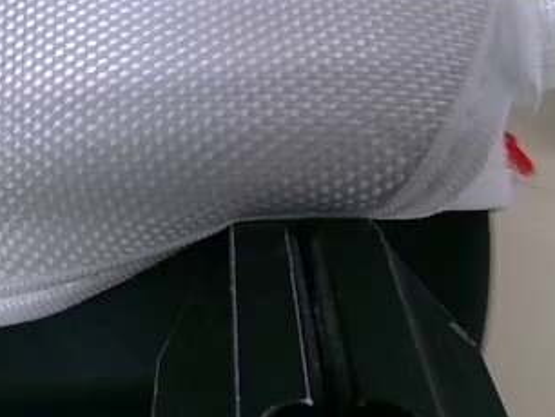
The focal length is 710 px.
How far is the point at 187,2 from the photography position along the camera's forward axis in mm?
82

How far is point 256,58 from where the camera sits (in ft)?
0.27

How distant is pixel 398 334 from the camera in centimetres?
6.8

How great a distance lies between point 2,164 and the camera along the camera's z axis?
0.08 meters

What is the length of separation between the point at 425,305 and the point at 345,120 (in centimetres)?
2.3

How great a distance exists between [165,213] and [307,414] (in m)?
0.03

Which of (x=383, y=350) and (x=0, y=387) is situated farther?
(x=0, y=387)

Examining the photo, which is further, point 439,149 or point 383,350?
point 439,149

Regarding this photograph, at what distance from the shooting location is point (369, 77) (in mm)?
82

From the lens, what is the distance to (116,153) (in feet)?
0.27

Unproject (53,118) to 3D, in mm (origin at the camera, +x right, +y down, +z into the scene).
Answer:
(-26, -11, 81)

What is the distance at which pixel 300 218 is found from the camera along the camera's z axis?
8.4cm

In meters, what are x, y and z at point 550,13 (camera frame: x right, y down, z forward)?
(0.035, -0.025, 0.091)

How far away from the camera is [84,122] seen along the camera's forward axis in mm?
81

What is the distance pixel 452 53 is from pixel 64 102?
0.151 ft

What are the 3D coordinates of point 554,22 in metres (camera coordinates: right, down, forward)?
(0.035, -0.024, 0.091)

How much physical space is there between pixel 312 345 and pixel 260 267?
0.01 m

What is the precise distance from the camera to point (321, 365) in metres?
0.07

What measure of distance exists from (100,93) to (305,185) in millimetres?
26

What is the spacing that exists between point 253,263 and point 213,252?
0.61 inches
